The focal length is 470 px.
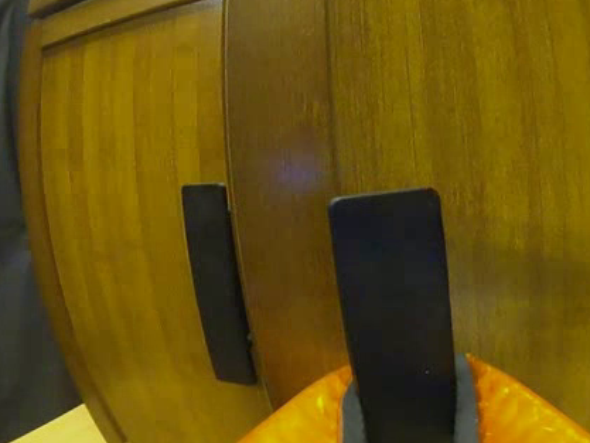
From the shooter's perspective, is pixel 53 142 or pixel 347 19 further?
pixel 53 142

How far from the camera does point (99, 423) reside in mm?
424

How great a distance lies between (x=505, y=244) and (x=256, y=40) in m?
0.136

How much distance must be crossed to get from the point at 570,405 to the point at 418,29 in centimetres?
23.2

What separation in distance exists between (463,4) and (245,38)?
9.3 cm

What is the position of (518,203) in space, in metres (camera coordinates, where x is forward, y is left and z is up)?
(0.175, -0.094, 0.007)

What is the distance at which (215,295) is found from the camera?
28.7 centimetres

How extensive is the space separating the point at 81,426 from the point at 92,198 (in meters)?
0.530

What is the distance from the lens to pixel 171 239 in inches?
12.56

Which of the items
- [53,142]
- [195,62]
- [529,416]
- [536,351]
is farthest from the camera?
[53,142]

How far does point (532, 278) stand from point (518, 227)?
29 mm

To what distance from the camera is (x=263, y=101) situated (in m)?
0.148

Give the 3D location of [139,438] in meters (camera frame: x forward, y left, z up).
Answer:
(0.410, 0.178, -0.258)

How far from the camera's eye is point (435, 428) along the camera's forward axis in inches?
4.81

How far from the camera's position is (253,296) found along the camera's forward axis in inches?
6.13

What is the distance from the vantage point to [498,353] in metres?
0.185

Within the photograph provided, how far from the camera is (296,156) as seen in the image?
15.2 centimetres

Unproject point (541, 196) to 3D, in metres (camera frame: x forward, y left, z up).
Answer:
(0.176, -0.106, 0.011)

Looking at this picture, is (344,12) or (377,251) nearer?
(377,251)

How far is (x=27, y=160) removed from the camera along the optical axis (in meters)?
0.362

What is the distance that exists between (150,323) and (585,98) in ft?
1.128

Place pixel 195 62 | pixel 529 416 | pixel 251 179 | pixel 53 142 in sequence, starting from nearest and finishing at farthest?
1. pixel 529 416
2. pixel 251 179
3. pixel 195 62
4. pixel 53 142

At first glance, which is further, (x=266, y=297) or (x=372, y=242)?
(x=266, y=297)
